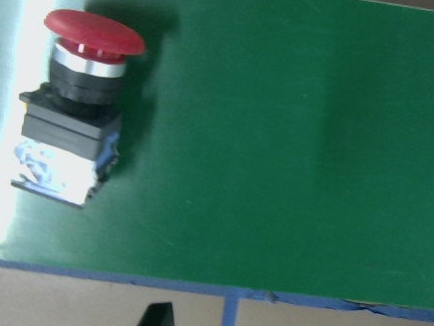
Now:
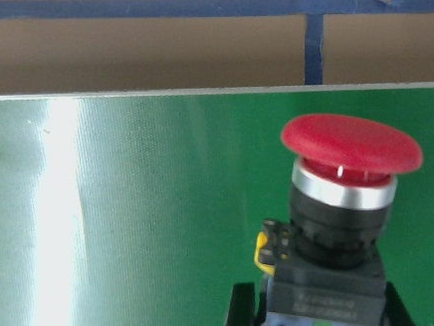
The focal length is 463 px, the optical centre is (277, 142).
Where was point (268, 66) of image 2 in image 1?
out of view
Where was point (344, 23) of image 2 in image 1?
out of view
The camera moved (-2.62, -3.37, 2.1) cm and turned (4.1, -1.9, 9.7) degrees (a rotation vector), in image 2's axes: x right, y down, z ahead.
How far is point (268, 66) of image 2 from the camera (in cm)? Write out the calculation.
In image 1: out of view, so can't triangulate
Depth ~ 25.7 cm
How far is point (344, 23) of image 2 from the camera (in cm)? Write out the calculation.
In image 1: out of view, so can't triangulate
Depth ~ 25.3 cm
